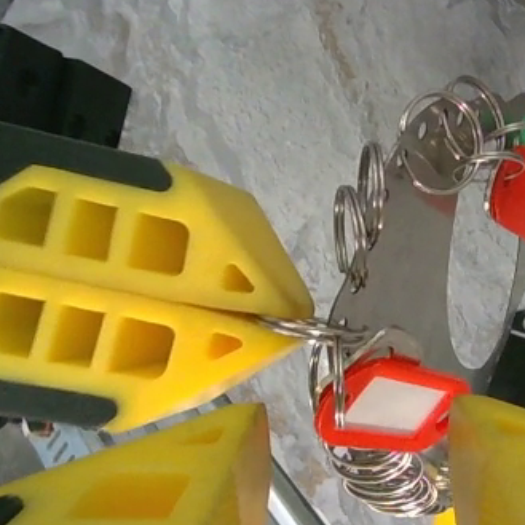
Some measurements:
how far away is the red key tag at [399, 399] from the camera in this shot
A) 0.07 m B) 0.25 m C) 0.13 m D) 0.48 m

C)

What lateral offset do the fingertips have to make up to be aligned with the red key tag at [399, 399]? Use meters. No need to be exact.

Right 0.01 m

